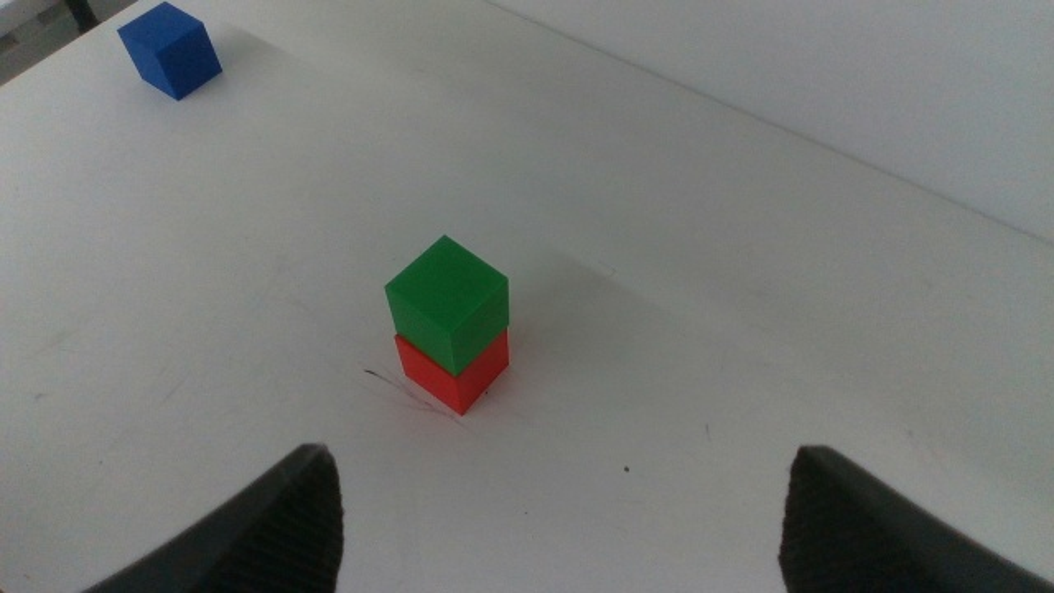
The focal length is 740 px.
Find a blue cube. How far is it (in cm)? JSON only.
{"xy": [170, 48], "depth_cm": 59.3}
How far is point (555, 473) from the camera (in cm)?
46.9
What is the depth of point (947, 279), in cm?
55.7
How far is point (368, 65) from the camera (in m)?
0.66
